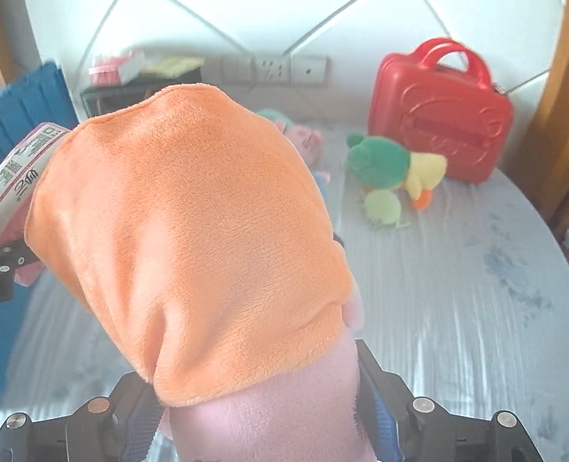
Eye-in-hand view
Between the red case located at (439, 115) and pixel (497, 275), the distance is 12.6 in.
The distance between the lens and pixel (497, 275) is 18.3 in.
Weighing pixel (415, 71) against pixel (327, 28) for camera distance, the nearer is pixel (415, 71).
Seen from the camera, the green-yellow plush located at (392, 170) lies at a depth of 20.0 in.
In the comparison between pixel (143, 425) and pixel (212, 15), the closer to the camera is pixel (143, 425).
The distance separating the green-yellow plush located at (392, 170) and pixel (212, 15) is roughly 20.7 in.
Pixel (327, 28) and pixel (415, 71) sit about 9.6 in from each other.
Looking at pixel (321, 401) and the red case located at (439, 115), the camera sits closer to pixel (321, 401).
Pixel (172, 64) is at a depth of 22.4 in.
